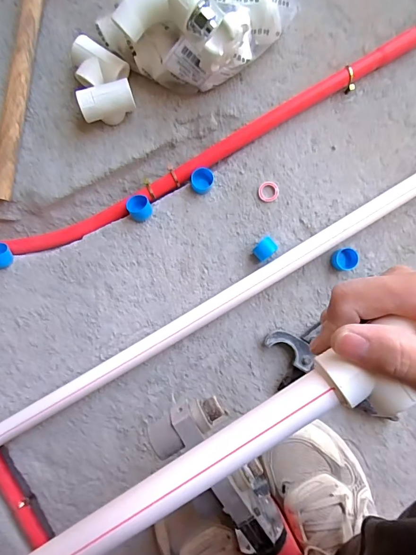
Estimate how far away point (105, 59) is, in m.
0.430
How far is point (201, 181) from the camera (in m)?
0.455
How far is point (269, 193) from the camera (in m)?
0.469
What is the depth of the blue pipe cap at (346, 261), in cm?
46.5
